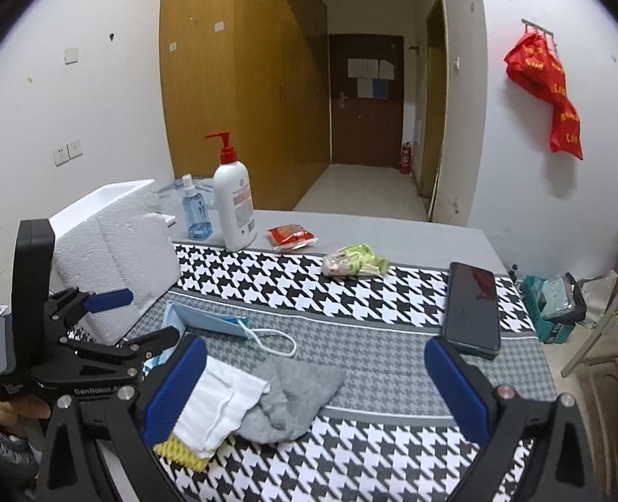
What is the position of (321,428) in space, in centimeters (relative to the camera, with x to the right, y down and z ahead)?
(1.0, 15.2, 18.6)

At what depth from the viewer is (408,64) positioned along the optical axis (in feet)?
8.837

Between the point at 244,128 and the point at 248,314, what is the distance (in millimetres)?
1381

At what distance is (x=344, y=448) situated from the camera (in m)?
0.168

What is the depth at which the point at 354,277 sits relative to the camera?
36.0 centimetres

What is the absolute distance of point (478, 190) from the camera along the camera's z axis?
1056mm

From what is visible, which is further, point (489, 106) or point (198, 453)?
point (489, 106)

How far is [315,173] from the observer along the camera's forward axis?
305.4cm

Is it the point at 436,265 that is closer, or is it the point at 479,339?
the point at 479,339

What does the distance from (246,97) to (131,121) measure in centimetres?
71.4

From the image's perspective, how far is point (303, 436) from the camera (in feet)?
0.590

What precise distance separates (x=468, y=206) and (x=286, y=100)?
5.244 feet

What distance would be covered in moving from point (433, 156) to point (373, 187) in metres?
0.792

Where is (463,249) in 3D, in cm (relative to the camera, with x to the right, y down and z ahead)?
(27.5, -0.4, 40.6)

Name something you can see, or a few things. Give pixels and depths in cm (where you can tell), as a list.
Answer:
- grey cloth (291, 401): 18.5 cm
- phone (472, 308): 27.4 cm
- small blue spray bottle (196, 210): 45.5 cm
- yellow net (181, 449)

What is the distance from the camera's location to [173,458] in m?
0.140

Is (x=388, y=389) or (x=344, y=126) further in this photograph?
(x=344, y=126)

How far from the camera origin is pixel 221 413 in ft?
0.534
